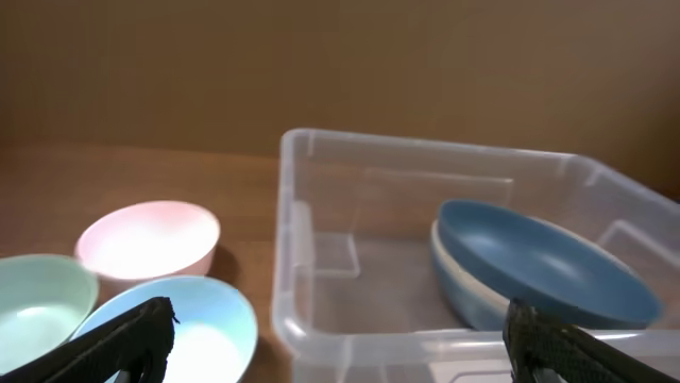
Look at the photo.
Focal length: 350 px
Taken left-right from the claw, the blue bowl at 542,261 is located 0.234 m to the right.
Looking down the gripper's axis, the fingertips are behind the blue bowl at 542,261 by 0.252 m.
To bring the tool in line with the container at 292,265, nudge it left.
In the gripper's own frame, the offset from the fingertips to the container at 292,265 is 0.025 m to the left, 0.045 m down and 0.079 m forward.
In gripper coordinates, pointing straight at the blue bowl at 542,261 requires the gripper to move down.
